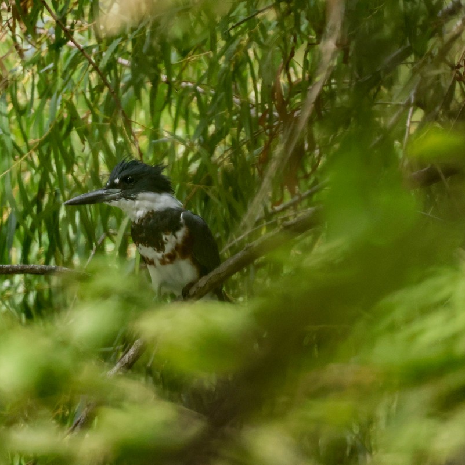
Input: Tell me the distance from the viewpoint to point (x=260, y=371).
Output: 24.4 inches
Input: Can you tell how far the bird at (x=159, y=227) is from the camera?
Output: 54.8 inches
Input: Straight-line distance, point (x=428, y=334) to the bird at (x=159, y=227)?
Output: 30.3 inches
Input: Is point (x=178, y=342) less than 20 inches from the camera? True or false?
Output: False
